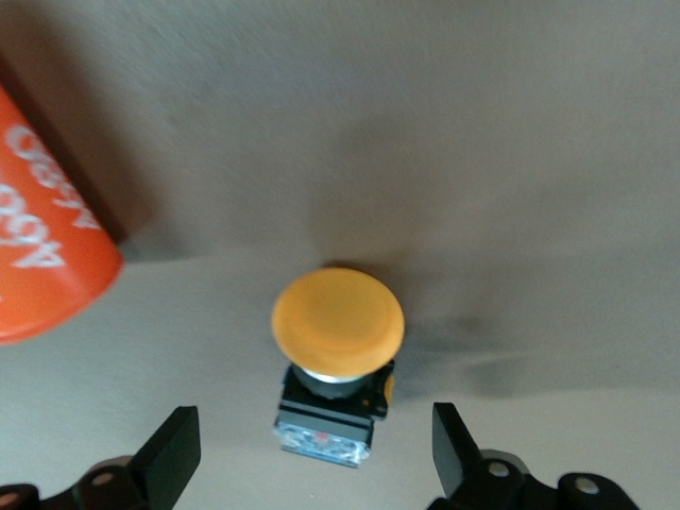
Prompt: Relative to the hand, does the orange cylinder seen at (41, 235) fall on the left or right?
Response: left

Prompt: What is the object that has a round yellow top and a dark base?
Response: It is a push button with a mushroom-shaped cap.

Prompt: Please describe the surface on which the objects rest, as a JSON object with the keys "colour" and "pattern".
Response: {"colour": "light grey", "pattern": "plain"}

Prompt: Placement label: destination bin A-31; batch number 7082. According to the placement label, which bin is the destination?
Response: Bin A-31

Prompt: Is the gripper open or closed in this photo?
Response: The gripper is open.

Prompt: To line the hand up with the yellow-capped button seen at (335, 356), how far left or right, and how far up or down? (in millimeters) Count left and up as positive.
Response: (-8, 41)

